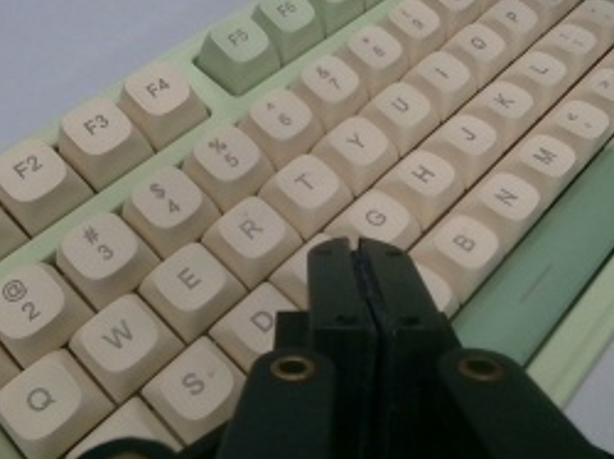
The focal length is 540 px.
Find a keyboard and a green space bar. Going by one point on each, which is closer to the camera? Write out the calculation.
Keyboard: pixel (480, 111), depth: about 15.1 cm
Green space bar: pixel (516, 308), depth: about 11.9 cm
Compare the depths: 11.9 < 15.1
Answer: green space bar
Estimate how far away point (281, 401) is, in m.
0.06
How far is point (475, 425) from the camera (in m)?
0.06
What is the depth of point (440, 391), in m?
0.07
